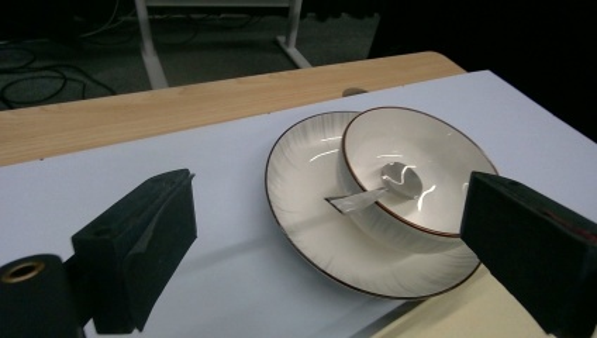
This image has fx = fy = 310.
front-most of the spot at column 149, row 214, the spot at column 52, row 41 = The spot at column 149, row 214.
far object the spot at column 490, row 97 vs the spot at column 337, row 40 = The spot at column 337, row 40.
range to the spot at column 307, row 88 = 16.3 inches.
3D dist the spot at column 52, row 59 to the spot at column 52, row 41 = 5.2 inches.
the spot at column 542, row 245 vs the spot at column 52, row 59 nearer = The spot at column 542, row 245.
